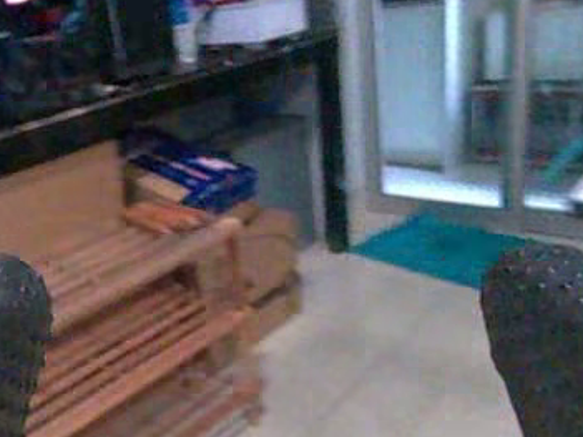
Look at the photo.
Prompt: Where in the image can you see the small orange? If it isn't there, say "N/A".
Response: N/A

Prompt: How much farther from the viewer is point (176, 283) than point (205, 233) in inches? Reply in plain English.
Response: By about 7.6 inches.

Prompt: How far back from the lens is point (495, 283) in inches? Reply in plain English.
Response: Approximately 4.1 inches.

